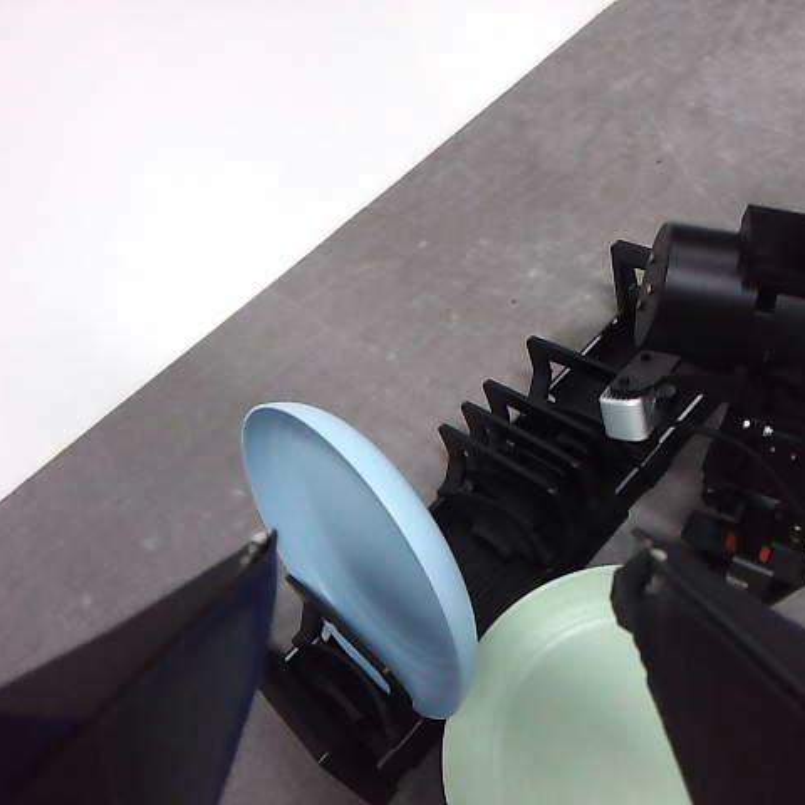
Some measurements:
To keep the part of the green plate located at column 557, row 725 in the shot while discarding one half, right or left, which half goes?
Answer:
left
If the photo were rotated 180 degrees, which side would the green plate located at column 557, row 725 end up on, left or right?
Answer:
left
